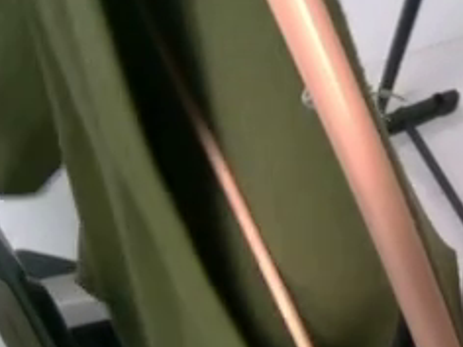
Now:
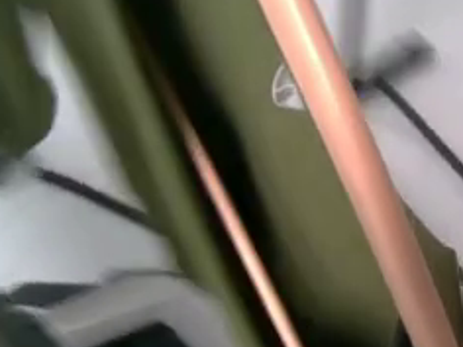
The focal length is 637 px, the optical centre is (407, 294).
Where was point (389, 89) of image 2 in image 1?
[413, 132]
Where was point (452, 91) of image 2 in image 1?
out of view
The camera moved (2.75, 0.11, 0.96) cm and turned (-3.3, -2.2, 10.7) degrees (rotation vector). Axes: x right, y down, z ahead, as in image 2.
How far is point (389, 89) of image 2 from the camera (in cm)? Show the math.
Same point in image 1: (413, 132)
Lens distortion: small
Without the rotation = (413, 132) rotated by (3.3, 2.2, -10.7) degrees = (403, 92)
Parallax in x = 403 - 389 = 14 px
Pixels from centre = 403 - 407 = -4 px
Depth = (focal length · move right - pixels from centre · move ahead) / parallax = (637 · 2.75 - (-4) · 0.96) / 14 = (1751.75 - (-3.84)) / 14 = 1755.59 / 14 = 125.4 cm
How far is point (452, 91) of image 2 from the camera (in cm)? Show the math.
Same point in image 1: out of view, so can't triangulate
Estimated depth ≈ 127.4 cm
